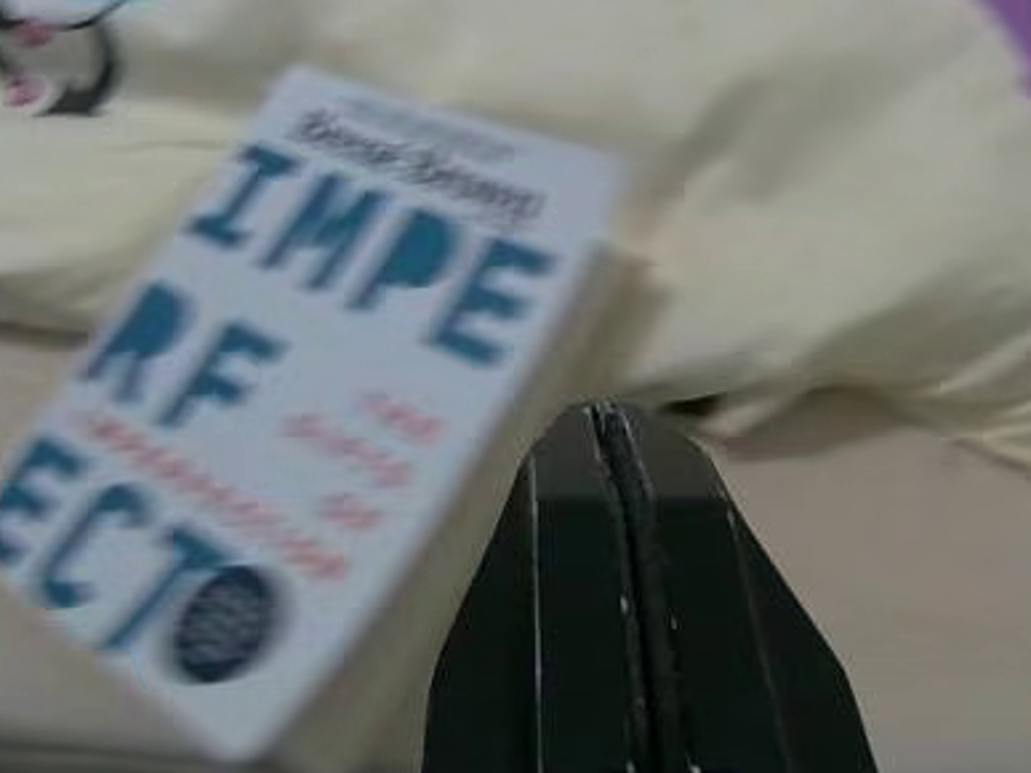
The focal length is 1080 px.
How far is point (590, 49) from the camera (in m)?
0.380
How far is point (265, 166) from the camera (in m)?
0.362
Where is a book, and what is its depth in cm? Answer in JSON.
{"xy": [297, 398], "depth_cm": 31.7}
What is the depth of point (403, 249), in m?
0.334
